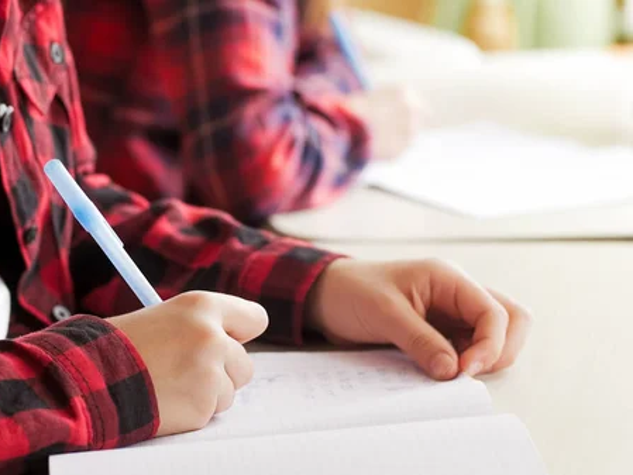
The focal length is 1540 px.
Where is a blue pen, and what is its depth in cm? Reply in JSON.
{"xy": [100, 231], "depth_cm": 86.0}
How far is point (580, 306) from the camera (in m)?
0.990
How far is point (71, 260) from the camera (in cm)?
105.9
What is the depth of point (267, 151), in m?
1.272
